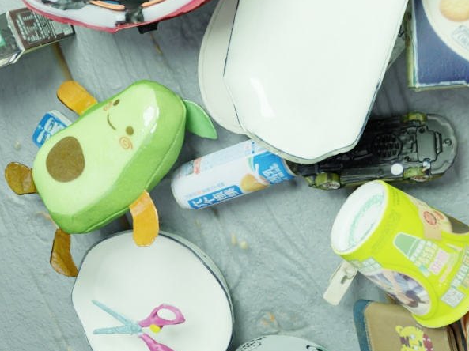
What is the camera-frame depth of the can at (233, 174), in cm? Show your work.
Edge pixels: (173, 196), (284, 159)
Real span across the view ≈ 12.4 cm
Apparent span = √((284 − 173)² + (196 − 159)²) = 117 px
Focal length ≈ 730 px
Distance from the camera = focal length × real span / apparent span = 730 × 12.4 / 117 = 77.4 cm
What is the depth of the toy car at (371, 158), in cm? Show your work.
Edge pixels: (288, 163), (456, 148)
Real span across the view ≈ 16.8 cm
Apparent span = √((456 − 288)² + (163 − 148)²) = 169 px
Distance from the camera = focal length × real span / apparent span = 730 × 16.8 / 169 = 72.6 cm
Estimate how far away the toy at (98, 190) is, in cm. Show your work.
Edge pixels: (169, 89), (51, 265)
Real span across the view ≈ 22.6 cm
Apparent span = √((169 − 51)² + (265 − 89)²) = 212 px
Distance from the camera = focal length × real span / apparent span = 730 × 22.6 / 212 = 77.8 cm
